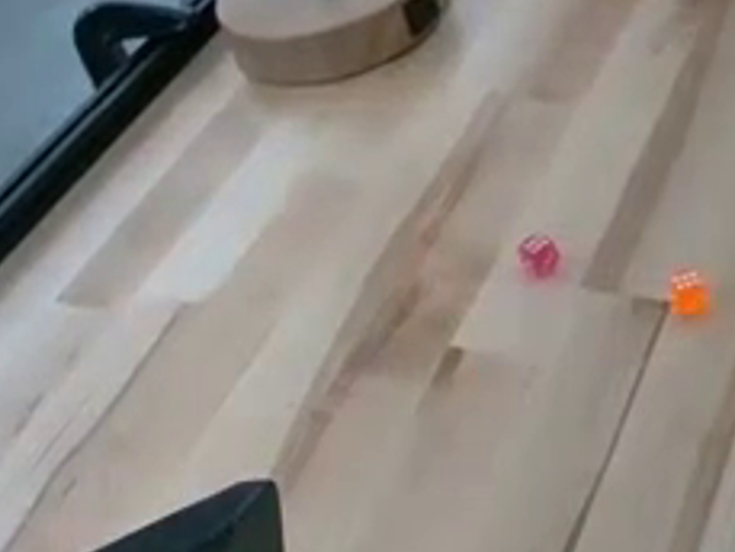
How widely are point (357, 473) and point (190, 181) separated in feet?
0.790

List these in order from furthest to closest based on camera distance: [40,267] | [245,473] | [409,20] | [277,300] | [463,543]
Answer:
1. [409,20]
2. [40,267]
3. [277,300]
4. [245,473]
5. [463,543]

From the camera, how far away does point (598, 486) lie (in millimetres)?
379

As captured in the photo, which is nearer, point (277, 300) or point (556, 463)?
point (556, 463)

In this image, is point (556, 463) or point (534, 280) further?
point (534, 280)

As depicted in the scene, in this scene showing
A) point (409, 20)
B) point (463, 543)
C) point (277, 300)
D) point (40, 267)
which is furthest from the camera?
point (409, 20)

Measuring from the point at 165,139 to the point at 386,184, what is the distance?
0.518ft

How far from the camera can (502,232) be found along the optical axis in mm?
495

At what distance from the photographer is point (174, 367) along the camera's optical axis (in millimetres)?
498

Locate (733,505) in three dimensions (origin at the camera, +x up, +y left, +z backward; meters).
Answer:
(-0.082, -0.131, -0.354)

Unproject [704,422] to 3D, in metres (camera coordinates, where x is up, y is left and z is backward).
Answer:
(-0.056, -0.130, -0.384)

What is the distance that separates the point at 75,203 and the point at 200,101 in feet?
0.326

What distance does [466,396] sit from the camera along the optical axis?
0.432 meters

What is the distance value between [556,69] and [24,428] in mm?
327

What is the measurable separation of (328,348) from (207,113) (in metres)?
0.226

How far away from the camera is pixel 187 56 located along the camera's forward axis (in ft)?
2.291

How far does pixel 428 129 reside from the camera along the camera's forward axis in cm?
57.3

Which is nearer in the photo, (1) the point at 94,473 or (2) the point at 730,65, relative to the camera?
(1) the point at 94,473

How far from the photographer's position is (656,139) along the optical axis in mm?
510

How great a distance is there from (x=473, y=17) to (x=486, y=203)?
0.576ft

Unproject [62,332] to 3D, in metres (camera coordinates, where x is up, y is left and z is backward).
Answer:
(-0.029, 0.146, -0.542)

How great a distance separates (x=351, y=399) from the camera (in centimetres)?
45.1

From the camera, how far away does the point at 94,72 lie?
0.724 metres
